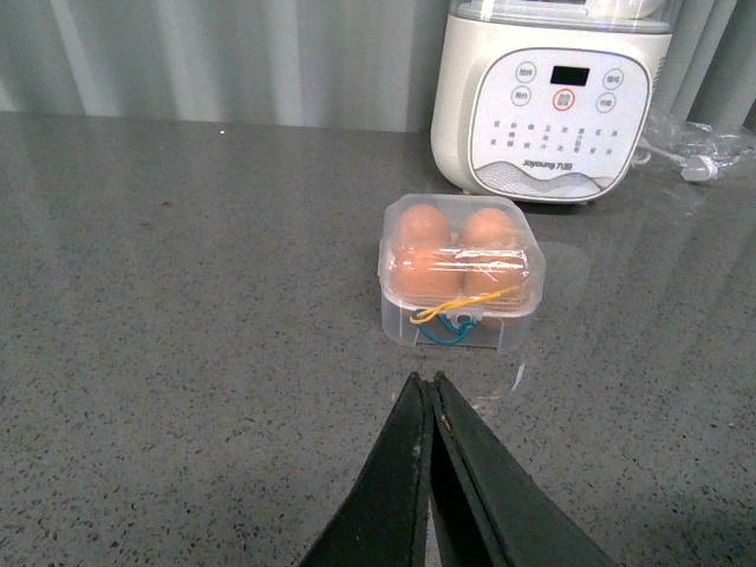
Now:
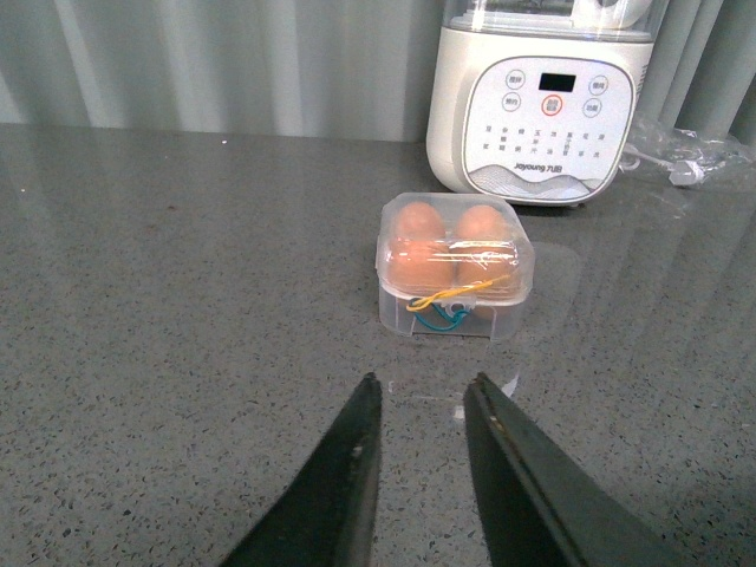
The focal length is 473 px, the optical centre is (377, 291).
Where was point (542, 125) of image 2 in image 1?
[553, 121]
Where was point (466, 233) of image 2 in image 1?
[473, 240]
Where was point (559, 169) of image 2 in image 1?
[569, 166]
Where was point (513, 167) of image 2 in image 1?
[521, 164]
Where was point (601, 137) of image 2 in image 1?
[615, 134]
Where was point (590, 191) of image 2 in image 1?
[601, 190]
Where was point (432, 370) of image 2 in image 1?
hidden
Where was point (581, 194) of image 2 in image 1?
[592, 192]
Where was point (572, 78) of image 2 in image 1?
[585, 71]
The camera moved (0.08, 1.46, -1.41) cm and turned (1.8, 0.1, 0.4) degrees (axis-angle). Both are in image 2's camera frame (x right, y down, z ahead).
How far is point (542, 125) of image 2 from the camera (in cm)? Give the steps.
In image 1: (553, 121)
Lens distortion: small
With the camera's turn undone = (553, 121) rotated by (-1.8, -0.1, -0.4) degrees = (549, 136)
Shift in y = 136 - 125 = 11 px
Pixels from centre = 136 - 291 = -155 px
Depth = (focal length * move down - pixels from centre * move ahead) / shift = (473 * 1.46 - (-155) * (-1.41)) / 11 = (690.58 - 218.55) / 11 = 472.03 / 11 = 42.9 cm
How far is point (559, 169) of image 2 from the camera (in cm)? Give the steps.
In image 1: (569, 166)
Lens distortion: small
With the camera's turn undone = (569, 166) rotated by (-1.8, -0.1, -0.4) degrees = (566, 181)
Shift in y = 181 - 169 = 12 px
Pixels from centre = 181 - 291 = -110 px
Depth = (focal length * move down - pixels from centre * move ahead) / shift = (473 * 1.46 - (-110) * (-1.41)) / 12 = (690.58 - 155.1) / 12 = 535.48 / 12 = 44.6 cm
